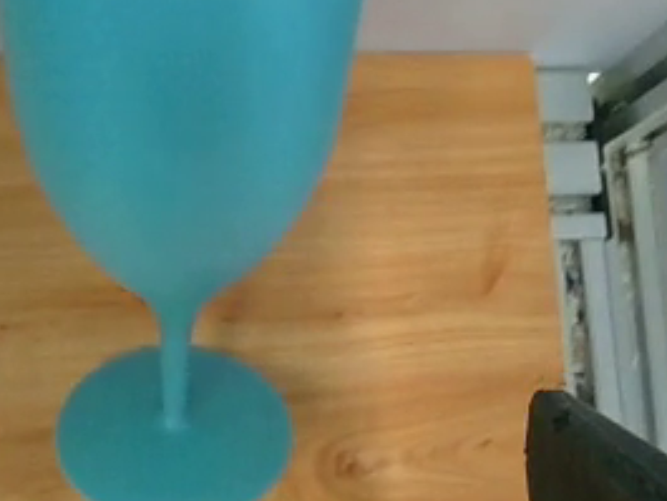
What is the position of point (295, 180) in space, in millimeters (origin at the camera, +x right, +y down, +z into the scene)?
(-9, -16, 224)

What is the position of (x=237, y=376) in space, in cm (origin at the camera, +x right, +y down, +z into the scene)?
(-3.2, 4.1, 32.0)

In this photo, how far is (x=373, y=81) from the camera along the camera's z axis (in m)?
0.369

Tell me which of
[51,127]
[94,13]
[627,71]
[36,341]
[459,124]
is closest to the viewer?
[94,13]

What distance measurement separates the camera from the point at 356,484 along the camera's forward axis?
34.1 centimetres

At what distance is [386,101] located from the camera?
0.368 meters

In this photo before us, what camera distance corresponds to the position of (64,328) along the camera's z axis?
33.3 centimetres

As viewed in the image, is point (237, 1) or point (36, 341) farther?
point (36, 341)

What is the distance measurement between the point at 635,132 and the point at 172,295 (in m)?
0.235

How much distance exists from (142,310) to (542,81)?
182 millimetres

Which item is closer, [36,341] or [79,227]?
[79,227]

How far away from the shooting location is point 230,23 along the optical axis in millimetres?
186

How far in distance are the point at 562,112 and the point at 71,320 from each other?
20.8cm

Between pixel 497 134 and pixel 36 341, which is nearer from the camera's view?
pixel 36 341

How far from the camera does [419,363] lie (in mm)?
353

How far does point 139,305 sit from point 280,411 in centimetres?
6.6

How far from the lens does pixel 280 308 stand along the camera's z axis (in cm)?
34.8

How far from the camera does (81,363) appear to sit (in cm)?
33.2

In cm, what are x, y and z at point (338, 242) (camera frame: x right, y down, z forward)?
(0.2, -0.2, 35.6)

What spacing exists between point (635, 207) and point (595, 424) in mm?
299

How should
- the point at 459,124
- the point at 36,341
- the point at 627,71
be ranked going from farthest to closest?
the point at 627,71 → the point at 459,124 → the point at 36,341

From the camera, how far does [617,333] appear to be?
1.286ft

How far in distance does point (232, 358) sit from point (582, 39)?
17.8cm
